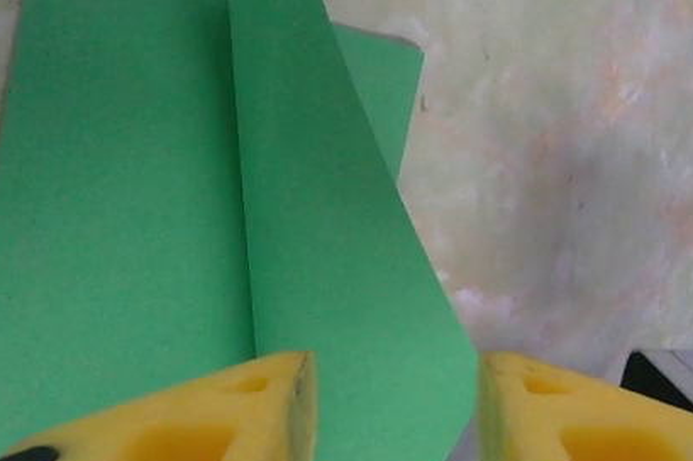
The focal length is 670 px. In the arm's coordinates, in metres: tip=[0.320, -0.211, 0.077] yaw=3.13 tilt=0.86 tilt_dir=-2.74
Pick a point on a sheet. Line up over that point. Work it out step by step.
Sheet: at (117, 236)
Where the gripper would land: (176, 233)
Gap right in the picture ≈ -0.013 m
Gap up in the picture ≈ 0.002 m
Picture right, in the arm's axes = (cos(yaw), sin(yaw)) = (cos(3.13), sin(3.13)) = (-1.000, 0.012)
Picture up, in the arm's axes = (-sin(yaw), cos(yaw)) = (-0.012, -1.000)
Move = gap right × picture right + gap up × picture up = -0.013 × (-1.000, 0.012) + 0.002 × (-0.012, -1.000) = (0.013, -0.002) m
New position = tip + move = (0.320, -0.211) + (0.013, -0.002) = (0.333, -0.213) m
Distance to move = √(0.013² + (-0.002)²) = 0.013 m
Lined up to begin with (within 0.02 m)? 0.013 < 0.02, so yes
